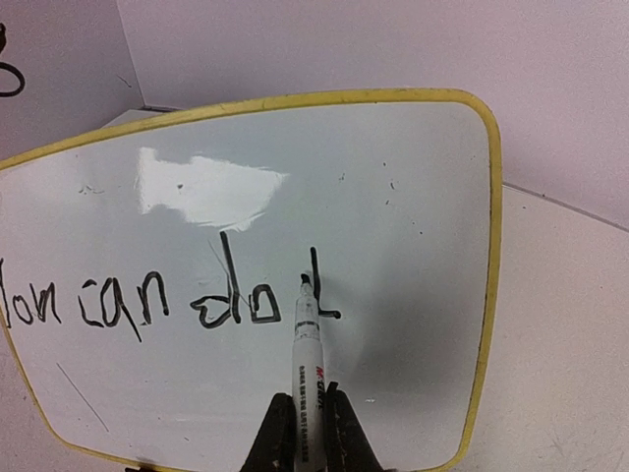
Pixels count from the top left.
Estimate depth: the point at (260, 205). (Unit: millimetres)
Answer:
It's about 131 mm away.
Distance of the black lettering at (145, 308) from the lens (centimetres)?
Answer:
Somewhere near 14 cm.
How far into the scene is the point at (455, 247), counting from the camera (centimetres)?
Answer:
Roughly 13 cm.
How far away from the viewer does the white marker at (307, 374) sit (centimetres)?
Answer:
Approximately 9 cm.
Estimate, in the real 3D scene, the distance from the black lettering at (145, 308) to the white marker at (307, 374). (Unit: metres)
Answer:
Somewhere around 0.09 m.
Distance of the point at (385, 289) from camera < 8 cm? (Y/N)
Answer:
N
